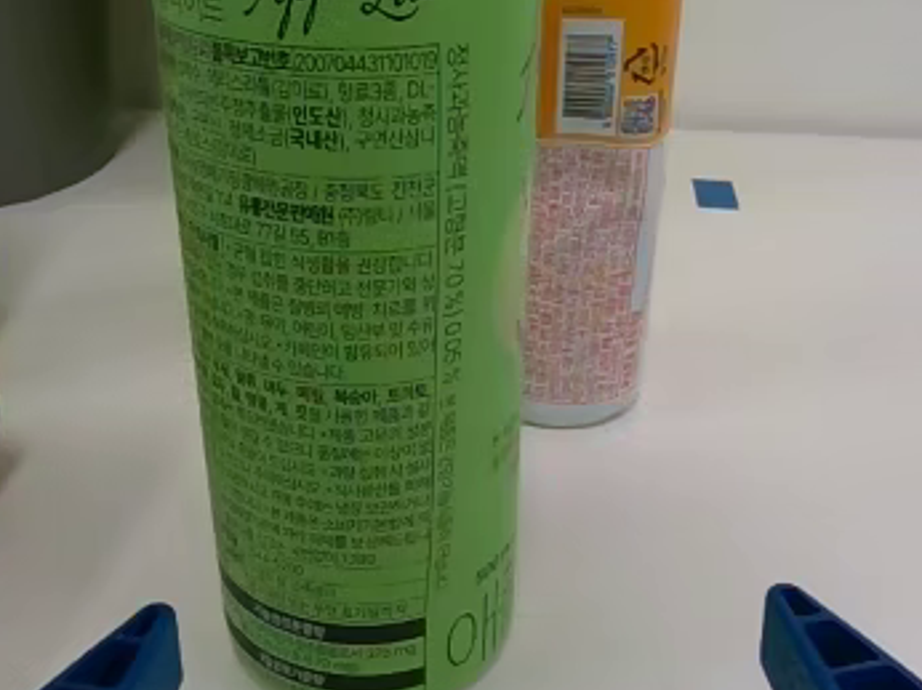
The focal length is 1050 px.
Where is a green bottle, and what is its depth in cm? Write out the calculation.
Position in the image: (347, 137)
Edge pixels: (163, 90), (534, 90)
Apparent span = 534 - 163 = 371 px
True span ~ 5.8 cm
Depth = focal length * true span / apparent span = 1050 * 5.8 / 371 = 16.4 cm
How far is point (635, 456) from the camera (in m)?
0.299
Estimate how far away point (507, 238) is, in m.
0.176
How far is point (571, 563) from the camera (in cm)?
25.8
